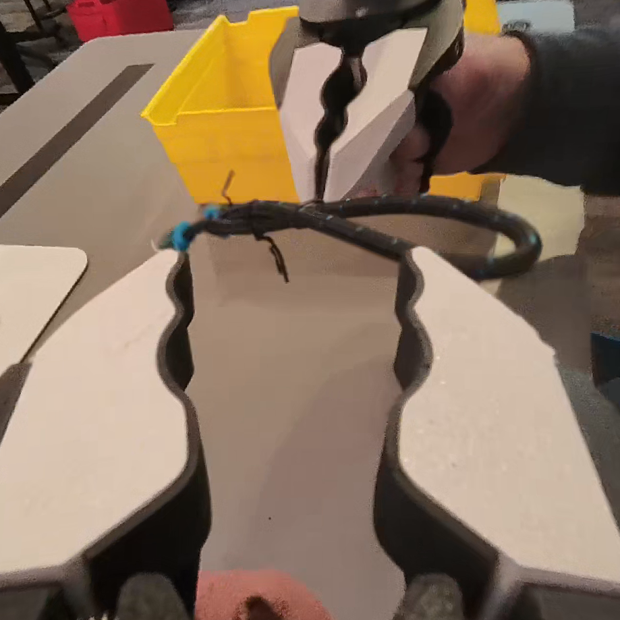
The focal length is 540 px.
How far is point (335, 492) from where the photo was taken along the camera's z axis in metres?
0.316

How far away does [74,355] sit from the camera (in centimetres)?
9.1

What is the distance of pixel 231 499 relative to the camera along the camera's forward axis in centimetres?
32.3

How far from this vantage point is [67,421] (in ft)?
0.259

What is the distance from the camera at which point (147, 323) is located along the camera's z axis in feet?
0.323

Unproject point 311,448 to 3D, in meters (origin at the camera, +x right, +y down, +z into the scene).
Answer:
(-0.001, 0.085, 0.337)

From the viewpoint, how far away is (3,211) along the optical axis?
58.8cm

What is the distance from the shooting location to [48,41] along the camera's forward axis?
3099 millimetres

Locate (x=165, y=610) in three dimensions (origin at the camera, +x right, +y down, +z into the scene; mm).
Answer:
(-15, 31, 57)

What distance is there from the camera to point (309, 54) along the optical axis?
0.250 metres

